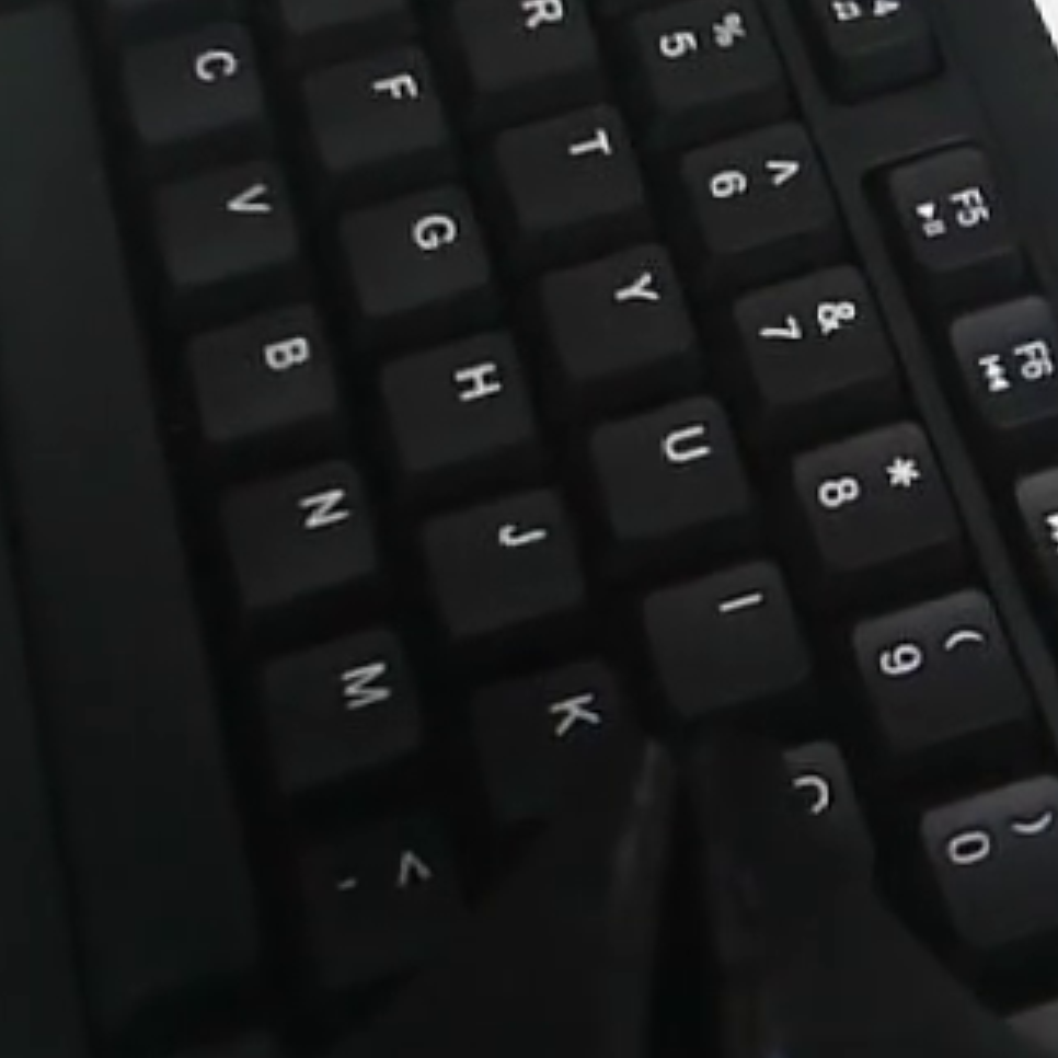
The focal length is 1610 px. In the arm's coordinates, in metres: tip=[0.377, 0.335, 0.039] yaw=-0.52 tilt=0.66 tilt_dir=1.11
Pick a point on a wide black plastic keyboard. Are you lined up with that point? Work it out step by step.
Wide black plastic keyboard: pixel (415, 254)
Spot straight below the gripper: (682, 952)
Offset right in the image ~ -0.029 m
Offset up in the image ~ 0.073 m
Image right, in the arm's axes = (cos(yaw), sin(yaw)) = (cos(-0.52), sin(-0.52)) = (0.868, -0.497)
Image up, in the arm's axes = (-sin(yaw), cos(yaw)) = (0.497, 0.868)
Move = offset right * image right + offset up * image up = -0.029 * (0.868, -0.497) + 0.073 * (0.497, 0.868) = (0.011, 0.078) m
Goal = tip + move = (0.377, 0.335) + (0.011, 0.078) = (0.388, 0.413) m
Length of the move = sqrt(0.011**2 + 0.078**2) = 0.079 m
Lined up (within 0.02 m)? 0.079 >= 0.02, so no
